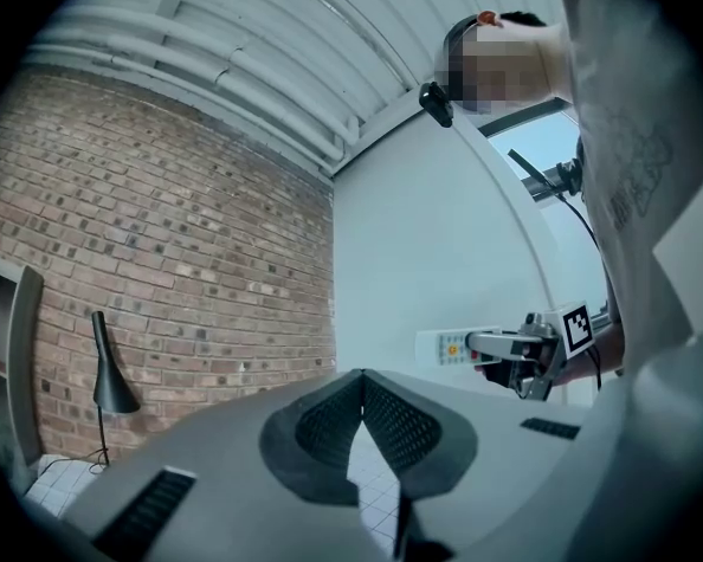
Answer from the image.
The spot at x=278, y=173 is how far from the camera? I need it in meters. 1.090
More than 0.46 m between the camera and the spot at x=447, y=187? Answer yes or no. Yes
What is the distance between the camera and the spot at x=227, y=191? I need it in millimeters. 791
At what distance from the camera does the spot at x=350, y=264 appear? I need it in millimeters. 1130
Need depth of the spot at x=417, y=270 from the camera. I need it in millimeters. 815
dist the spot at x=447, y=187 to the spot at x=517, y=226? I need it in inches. 15.9
